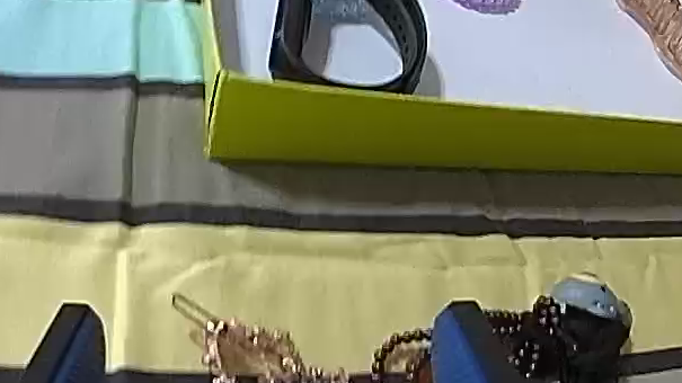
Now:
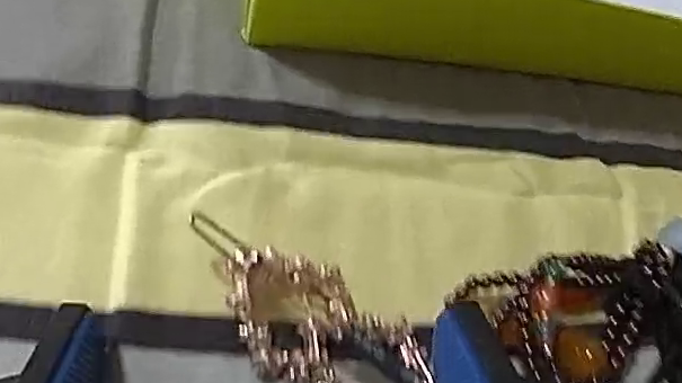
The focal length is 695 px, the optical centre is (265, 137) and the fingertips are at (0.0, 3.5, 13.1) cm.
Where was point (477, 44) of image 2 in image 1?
[398, 148]
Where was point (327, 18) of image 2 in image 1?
[272, 136]
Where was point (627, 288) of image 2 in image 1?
[527, 336]
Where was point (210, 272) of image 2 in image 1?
[188, 340]
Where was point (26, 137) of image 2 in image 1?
[37, 241]
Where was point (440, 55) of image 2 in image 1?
[367, 159]
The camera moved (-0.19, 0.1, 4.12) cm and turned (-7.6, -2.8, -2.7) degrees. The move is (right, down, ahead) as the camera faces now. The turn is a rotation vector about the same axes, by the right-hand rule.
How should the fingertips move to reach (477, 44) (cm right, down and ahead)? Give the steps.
In image 1: (398, 148)
Lens distortion: too large to triangulate
Depth by eye ≈ 16.9 cm
Right of the camera ≈ 5.4 cm
Down from the camera ≈ -2.4 cm
From the fingertips = (right, down, depth) - fingertips = (5.4, -2.4, 16.9) - (0.0, 3.5, 13.1) = (5.4, -5.9, 3.8) cm
Is that point where the fingertips would close? no
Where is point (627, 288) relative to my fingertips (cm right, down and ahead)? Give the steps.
In image 1: (527, 336)
Lens distortion: too large to triangulate
Depth by eye ≈ 13.7 cm
Right of the camera ≈ 8.1 cm
Down from the camera ≈ 3.4 cm
From the fingertips = (right, down, depth) - fingertips = (8.1, 3.4, 13.7) - (0.0, 3.5, 13.1) = (8.1, -0.1, 0.6) cm
Is that point where the fingertips would close? no
